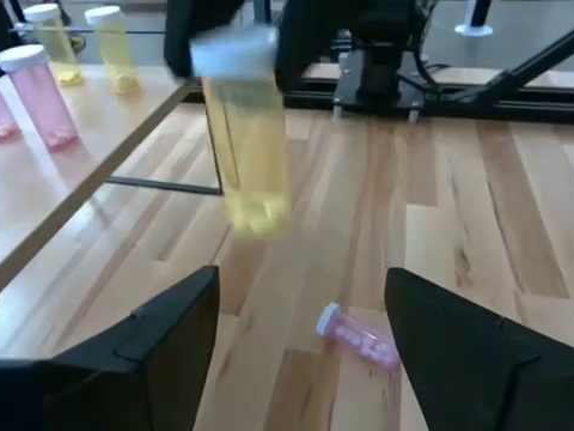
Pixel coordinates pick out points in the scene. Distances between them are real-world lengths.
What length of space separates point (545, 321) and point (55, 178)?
0.367m

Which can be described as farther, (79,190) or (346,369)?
(346,369)

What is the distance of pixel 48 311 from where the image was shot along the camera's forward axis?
33.5 centimetres

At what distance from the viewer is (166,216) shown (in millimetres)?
425

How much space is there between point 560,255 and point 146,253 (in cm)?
39.0

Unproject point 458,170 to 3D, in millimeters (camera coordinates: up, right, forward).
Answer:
(52, 200, 458)

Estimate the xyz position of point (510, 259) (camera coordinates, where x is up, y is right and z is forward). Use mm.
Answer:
(-40, 202, 355)

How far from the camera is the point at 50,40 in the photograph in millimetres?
316

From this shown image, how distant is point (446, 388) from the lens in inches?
3.09

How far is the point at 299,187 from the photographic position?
1.485 feet

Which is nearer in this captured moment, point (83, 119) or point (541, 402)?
point (541, 402)

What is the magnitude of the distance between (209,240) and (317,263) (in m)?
0.113

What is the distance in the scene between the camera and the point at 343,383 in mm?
278

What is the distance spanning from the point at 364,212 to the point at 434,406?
0.336 meters

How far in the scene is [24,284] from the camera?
1.181 ft

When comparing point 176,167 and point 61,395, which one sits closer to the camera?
point 61,395

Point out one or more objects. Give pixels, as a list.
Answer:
- yellow medicine bottle [248, 156]

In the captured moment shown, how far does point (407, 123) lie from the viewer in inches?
21.51
